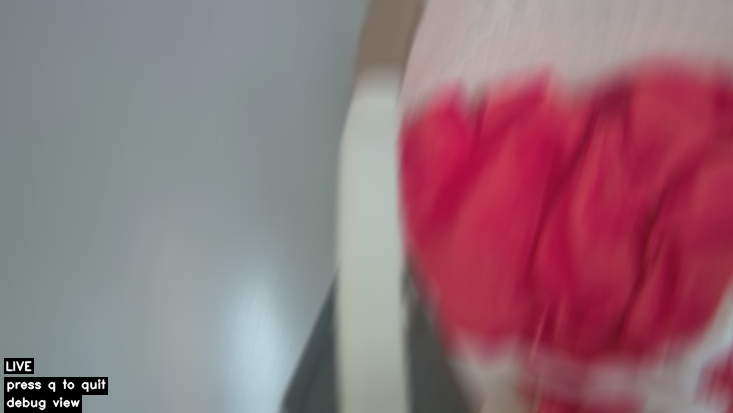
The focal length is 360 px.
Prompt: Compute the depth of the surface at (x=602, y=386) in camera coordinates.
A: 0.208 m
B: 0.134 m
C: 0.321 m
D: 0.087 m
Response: B

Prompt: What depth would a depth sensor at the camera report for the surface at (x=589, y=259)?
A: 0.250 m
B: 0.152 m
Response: B

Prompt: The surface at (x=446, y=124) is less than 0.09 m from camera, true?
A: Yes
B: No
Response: B

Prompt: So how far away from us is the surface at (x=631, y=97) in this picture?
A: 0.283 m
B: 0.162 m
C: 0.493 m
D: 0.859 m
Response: B

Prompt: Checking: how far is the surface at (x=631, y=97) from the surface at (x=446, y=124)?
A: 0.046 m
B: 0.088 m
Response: B

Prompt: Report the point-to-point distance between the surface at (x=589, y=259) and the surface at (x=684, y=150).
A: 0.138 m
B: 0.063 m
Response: B

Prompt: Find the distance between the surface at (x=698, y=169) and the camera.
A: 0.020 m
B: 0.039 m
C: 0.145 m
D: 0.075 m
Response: C

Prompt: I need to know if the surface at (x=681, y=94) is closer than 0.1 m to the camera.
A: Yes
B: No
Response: B

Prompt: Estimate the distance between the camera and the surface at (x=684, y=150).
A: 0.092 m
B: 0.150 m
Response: B

